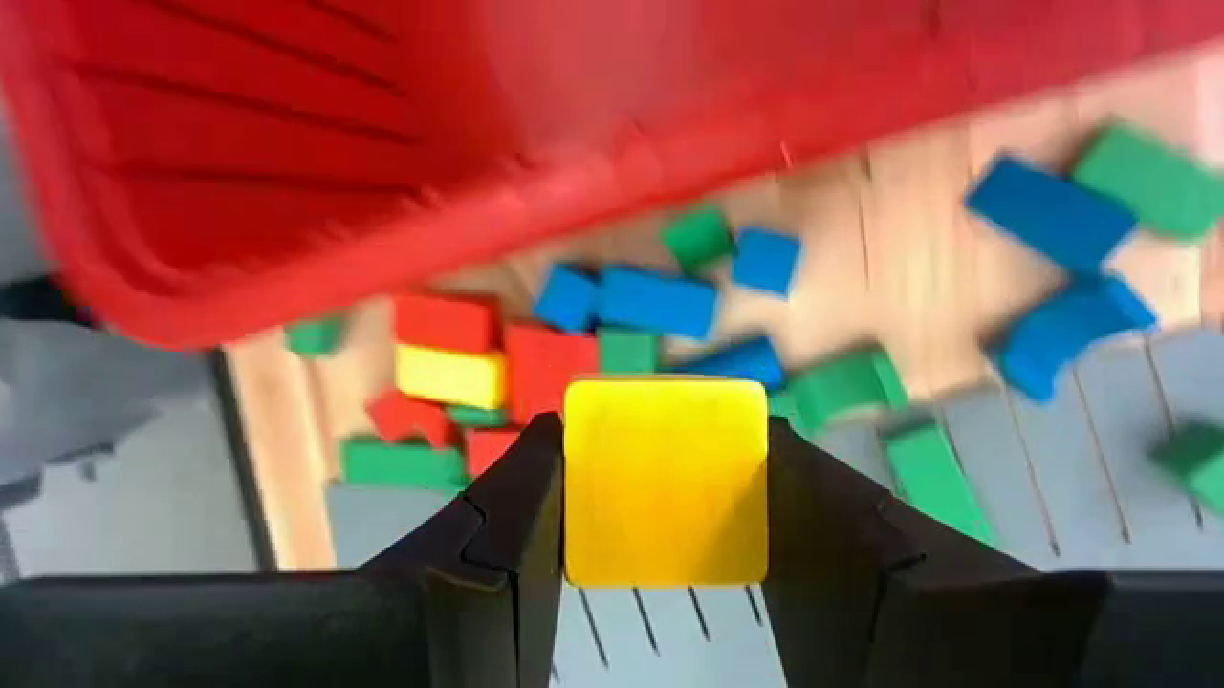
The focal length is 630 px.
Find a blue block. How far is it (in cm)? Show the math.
Position in the image: (1052, 213)
Opposite edges: (990, 172), (1113, 249)
Size in pixels = √((1113 − 990)² + (249 − 172)²) = 145 px
Real size ≈ 6.4 cm
Depth = focal length × real size ÷ size in pixels = 630 × 6.4 ÷ 145 = 27.8 cm
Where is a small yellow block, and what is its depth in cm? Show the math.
Position in the image: (440, 375)
Opposite edges: (447, 402), (452, 353)
Size in pixels = √((452 − 447)² + (402 − 353)²) = 49 px
Real size ≈ 3.0 cm
Depth = focal length × real size ÷ size in pixels = 630 × 3.0 ÷ 49 = 38.6 cm
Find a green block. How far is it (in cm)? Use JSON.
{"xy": [1140, 172], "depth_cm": 27.9}
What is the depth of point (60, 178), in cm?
18.7
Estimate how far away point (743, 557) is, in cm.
8.7
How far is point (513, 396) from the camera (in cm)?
36.2
